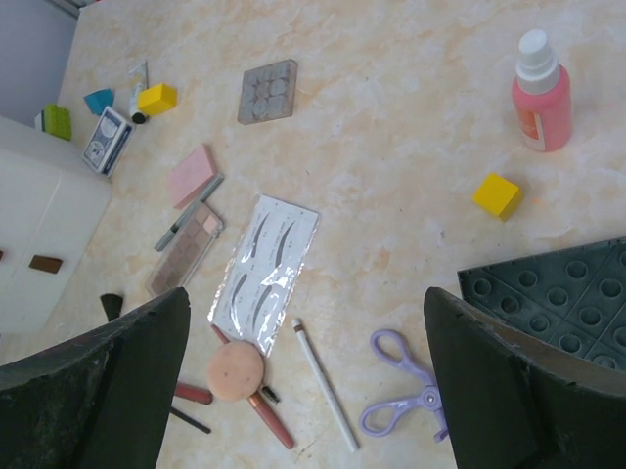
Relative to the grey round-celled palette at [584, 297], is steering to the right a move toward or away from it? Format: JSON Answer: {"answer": "toward"}
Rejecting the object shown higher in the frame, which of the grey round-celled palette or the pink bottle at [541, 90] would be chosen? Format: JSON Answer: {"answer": "the grey round-celled palette"}
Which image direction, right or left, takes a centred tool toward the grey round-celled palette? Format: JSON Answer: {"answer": "right"}
